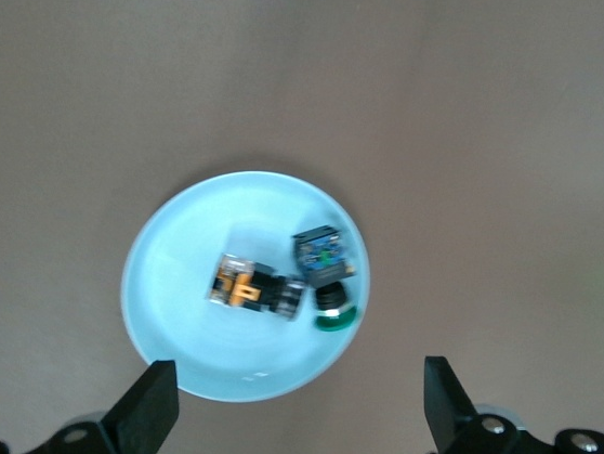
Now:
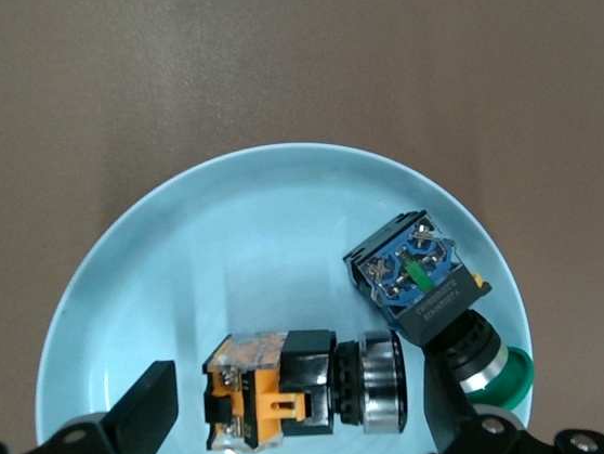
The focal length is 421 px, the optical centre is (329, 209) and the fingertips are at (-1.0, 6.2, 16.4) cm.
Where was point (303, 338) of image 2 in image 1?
[262, 267]
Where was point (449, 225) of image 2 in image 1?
[348, 239]
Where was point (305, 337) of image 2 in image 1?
[263, 267]
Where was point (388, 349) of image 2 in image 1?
[298, 284]
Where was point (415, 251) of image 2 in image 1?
[327, 247]
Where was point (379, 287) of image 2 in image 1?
[304, 256]
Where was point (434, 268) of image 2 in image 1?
[333, 257]
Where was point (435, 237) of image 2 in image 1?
[339, 243]
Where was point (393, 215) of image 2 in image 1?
[323, 223]
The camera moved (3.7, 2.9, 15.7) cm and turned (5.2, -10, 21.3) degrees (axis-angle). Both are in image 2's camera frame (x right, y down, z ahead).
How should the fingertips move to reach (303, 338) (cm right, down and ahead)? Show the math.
Match in image 1: (262, 267)
Lens distortion: small
Without the rotation = (262, 267) rotated by (-5.2, 10, -21.3) degrees = (367, 312)
Shift in x = 367 - 303 = 64 px
Pixels from centre = 367 - 329 = 38 px
Depth = (focal length * move right - pixels from centre * move ahead) / shift = (421 * 3.7 - 38 * 15.7) / 64 = (1557.7 - 596.6) / 64 = 961.1 / 64 = 15.0 cm
Right of the camera = (x - centre x) * depth / focal length = (303 - 329) * 15.0 / 421 = -0.9 cm
Down from the camera = (y - centre y) * depth / focal length = (338 - 209) * 15.0 / 421 = 4.6 cm
Offset = (right, down, depth) - fingertips = (-0.9, 4.6, 15.0) - (-1.0, 6.2, 16.4) = (0.1, -1.6, -1.4) cm
Between the fingers? maybe
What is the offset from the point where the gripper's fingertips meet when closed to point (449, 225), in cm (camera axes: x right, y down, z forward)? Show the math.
Match in image 1: (348, 239)
Lens distortion: small
Without the rotation = (348, 239) rotated by (-5.2, 10, -21.3) degrees = (439, 255)
Shift in y = 255 - 225 = 30 px
Pixels from centre = 255 - 209 = 46 px
Depth = (focal length * move down - pixels from centre * move ahead) / shift = (421 * 2.9 - 46 * 15.7) / 30 = (1220.9 - 722.2) / 30 = 498.7 / 30 = 16.6 cm
Right of the camera = (x - centre x) * depth / focal length = (449 - 329) * 16.6 / 421 = 4.7 cm
Down from the camera = (y - centre y) * depth / focal length = (225 - 209) * 16.6 / 421 = 0.6 cm
Offset = (right, down, depth) - fingertips = (4.7, 0.6, 16.6) - (-1.0, 6.2, 16.4) = (5.7, -5.6, 0.2) cm
Between the fingers? no
